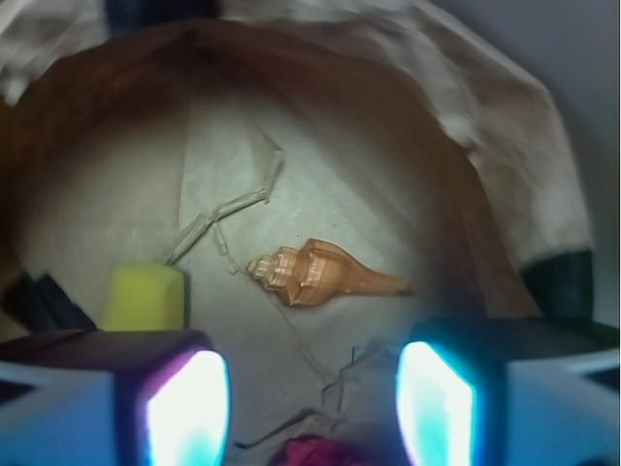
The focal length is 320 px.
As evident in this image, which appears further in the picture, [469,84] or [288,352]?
[288,352]

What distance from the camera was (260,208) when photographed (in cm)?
17.6

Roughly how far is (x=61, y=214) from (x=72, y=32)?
0.109 m

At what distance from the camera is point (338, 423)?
0.538 ft

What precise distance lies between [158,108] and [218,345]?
0.451 ft

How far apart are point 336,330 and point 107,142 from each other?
6.51 inches

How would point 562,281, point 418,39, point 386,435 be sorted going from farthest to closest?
point 386,435
point 418,39
point 562,281

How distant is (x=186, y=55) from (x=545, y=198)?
19.3 cm

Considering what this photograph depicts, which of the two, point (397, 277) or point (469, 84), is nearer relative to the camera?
point (469, 84)

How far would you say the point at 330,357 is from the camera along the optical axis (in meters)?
0.169

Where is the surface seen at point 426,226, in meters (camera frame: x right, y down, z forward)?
(0.068, -0.006, 0.164)

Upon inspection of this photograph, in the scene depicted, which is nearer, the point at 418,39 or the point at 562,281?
the point at 562,281

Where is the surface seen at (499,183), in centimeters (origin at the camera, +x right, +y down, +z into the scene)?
(5.6, -1.5, 8.6)

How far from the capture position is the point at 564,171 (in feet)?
0.238

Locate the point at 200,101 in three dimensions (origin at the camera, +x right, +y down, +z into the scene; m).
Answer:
(-0.055, -0.079, 0.182)

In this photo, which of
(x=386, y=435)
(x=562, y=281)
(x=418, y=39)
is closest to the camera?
(x=562, y=281)

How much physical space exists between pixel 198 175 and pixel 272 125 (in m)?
0.050

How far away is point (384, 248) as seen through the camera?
17.2 centimetres

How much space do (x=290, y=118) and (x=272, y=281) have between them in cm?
9.3

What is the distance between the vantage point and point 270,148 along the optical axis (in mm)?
180

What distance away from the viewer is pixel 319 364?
0.169 metres

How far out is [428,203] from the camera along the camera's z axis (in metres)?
0.162

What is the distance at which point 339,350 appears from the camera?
0.170 meters
